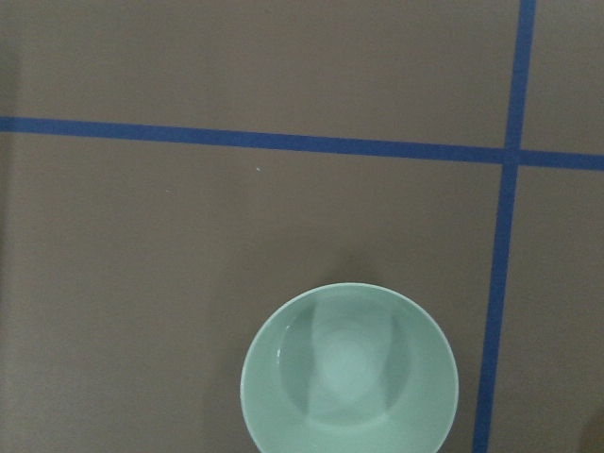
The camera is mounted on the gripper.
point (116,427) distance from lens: 29.5 cm
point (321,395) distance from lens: 28.5 cm
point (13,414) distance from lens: 29.6 cm
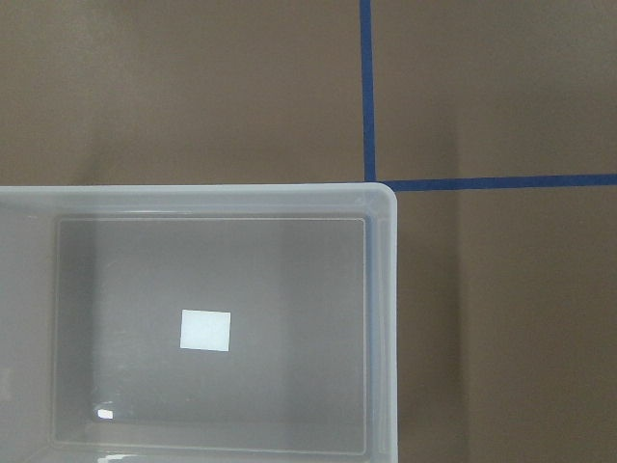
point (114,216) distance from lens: 42.2 cm
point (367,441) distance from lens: 39.8 cm
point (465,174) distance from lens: 40.3 cm
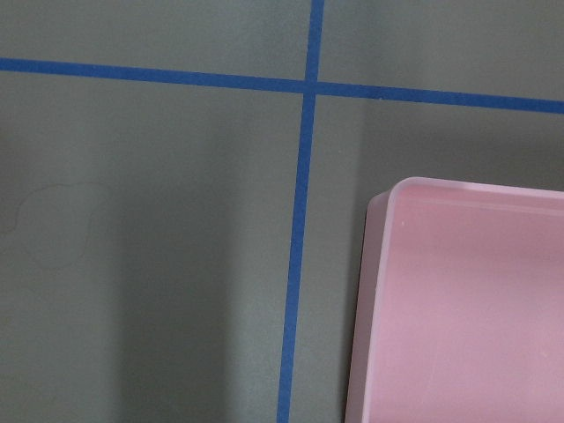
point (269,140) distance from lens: 32.3 cm
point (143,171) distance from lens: 32.5 cm
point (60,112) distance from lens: 32.4 cm
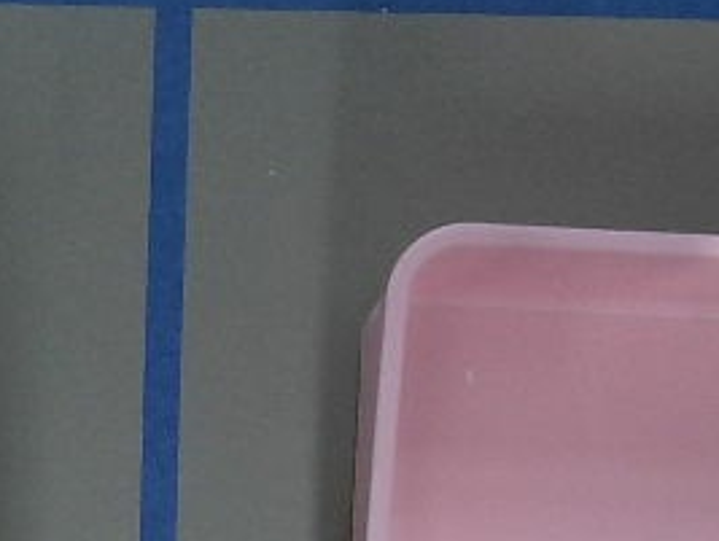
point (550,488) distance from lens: 33.8 cm
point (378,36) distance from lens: 34.2 cm
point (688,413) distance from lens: 34.3 cm
